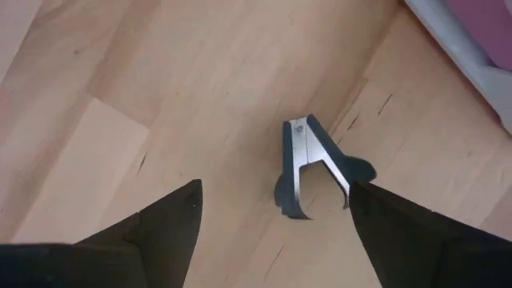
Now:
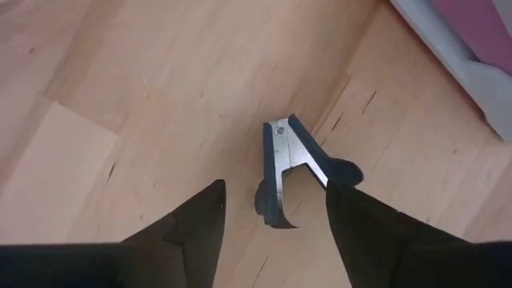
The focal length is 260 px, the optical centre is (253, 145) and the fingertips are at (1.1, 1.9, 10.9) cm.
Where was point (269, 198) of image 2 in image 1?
[287, 191]
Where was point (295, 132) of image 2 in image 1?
[313, 131]
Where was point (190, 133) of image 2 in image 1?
[214, 129]
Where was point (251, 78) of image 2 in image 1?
[273, 79]
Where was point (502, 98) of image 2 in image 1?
out of view
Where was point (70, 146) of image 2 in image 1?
[106, 139]
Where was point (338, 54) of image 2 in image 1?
[357, 58]
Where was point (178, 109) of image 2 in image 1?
[204, 106]
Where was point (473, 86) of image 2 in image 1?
[489, 90]
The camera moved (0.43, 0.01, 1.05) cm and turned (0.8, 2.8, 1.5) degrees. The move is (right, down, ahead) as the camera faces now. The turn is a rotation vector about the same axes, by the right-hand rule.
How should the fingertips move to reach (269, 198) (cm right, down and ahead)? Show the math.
In image 1: (287, 191)
Lens distortion: small
Corrected for the turn = (287, 191) rotated by (-0.8, -2.8, -1.5) degrees = (275, 194)
Parallax in x = 275 - 269 = 6 px, too small to triangulate
Depth: about 12.4 cm
Right of the camera = (x - centre x) * depth / focal length = (269 - 253) * 12.4 / 260 = 0.8 cm
Down from the camera = (y - centre y) * depth / focal length = (198 - 145) * 12.4 / 260 = 2.5 cm
Offset = (right, down, depth) - fingertips = (0.8, 2.5, 12.4) - (1.1, 1.9, 10.9) = (-0.3, 0.6, 1.5) cm
Would the fingertips close on that exact spot? maybe
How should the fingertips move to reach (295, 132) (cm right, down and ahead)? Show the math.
In image 1: (313, 131)
Lens distortion: small
Corrected for the turn = (313, 131) rotated by (-0.8, -2.8, -1.5) degrees = (299, 133)
Parallax in x = 299 - 295 = 4 px, too small to triangulate
Depth: about 13.4 cm
Right of the camera = (x - centre x) * depth / focal length = (295 - 253) * 13.4 / 260 = 2.2 cm
Down from the camera = (y - centre y) * depth / focal length = (132 - 145) * 13.4 / 260 = -0.7 cm
Offset = (right, down, depth) - fingertips = (2.2, -0.7, 13.4) - (1.1, 1.9, 10.9) = (1.1, -2.6, 2.5) cm
Would the fingertips close on that exact spot? no
